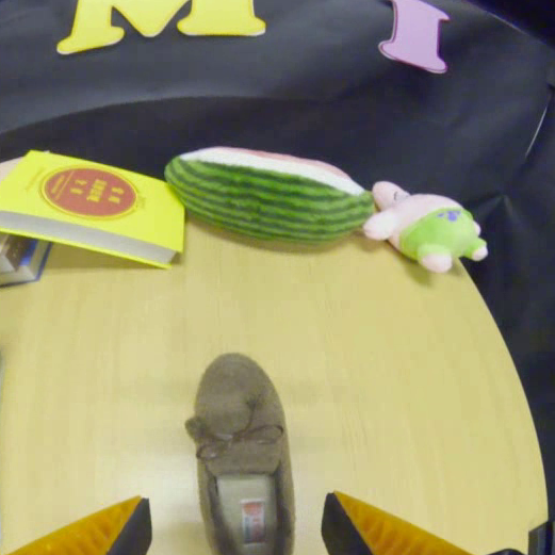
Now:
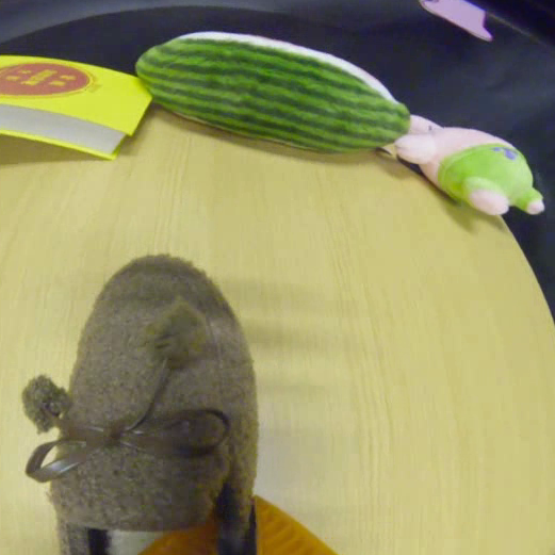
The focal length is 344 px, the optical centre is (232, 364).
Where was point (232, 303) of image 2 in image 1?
[269, 374]
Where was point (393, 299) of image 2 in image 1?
[364, 353]
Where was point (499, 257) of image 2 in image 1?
[451, 303]
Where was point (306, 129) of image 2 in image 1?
[297, 234]
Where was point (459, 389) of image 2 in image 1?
[414, 404]
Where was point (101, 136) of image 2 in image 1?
[160, 253]
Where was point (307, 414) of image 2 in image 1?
[314, 428]
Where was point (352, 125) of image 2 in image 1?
[328, 226]
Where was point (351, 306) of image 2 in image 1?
[335, 362]
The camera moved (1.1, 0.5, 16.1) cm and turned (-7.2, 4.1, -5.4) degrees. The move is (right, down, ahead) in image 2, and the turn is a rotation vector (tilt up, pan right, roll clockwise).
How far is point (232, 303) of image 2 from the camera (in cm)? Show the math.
Match in image 1: (269, 374)
Lens distortion: too large to triangulate
Depth by eye ≈ 20.8 cm
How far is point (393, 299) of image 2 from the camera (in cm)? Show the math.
Match in image 1: (364, 353)
Lens distortion: too large to triangulate
Depth by eye ≈ 23.4 cm
